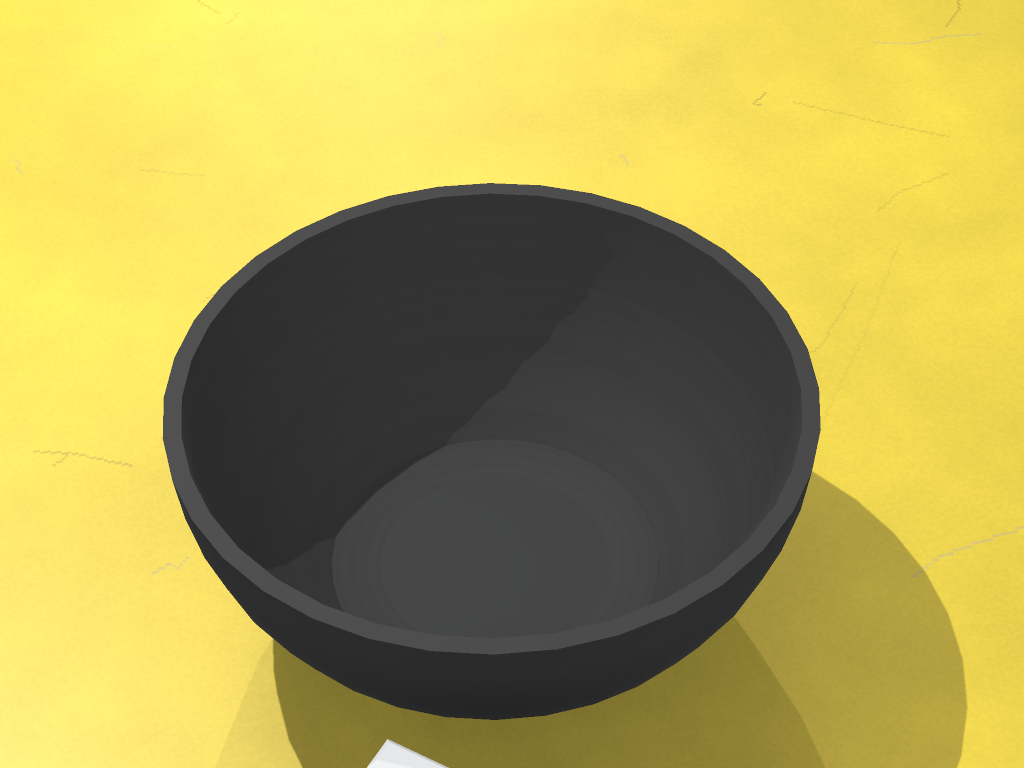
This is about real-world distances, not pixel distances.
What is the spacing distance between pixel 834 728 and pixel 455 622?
68 millimetres

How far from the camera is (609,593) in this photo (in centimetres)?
37.4

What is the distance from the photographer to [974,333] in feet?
1.397

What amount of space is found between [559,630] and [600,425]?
45 mm

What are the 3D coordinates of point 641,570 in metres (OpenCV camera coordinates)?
(0.023, 0.033, 0.377)

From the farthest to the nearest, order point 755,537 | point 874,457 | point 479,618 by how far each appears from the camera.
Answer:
point 874,457 → point 479,618 → point 755,537

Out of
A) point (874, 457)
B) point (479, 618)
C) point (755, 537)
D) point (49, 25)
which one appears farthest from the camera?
point (49, 25)

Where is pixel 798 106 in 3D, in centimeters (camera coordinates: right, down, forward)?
(6.5, -6.3, 47.9)

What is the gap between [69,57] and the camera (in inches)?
19.44

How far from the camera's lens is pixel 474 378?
399 mm

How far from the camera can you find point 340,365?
0.391 meters

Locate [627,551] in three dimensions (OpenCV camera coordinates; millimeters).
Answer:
(21, 30, 380)

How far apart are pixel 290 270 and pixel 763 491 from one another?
0.303ft

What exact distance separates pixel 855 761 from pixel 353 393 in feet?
0.372

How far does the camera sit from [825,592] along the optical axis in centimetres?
37.9

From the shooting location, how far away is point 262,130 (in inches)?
18.66

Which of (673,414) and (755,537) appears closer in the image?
(755,537)

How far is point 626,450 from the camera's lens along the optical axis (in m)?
0.392

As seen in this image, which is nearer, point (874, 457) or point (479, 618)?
point (479, 618)

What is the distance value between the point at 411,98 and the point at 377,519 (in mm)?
131

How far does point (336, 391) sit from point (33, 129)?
0.417 feet

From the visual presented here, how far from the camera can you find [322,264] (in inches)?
15.03
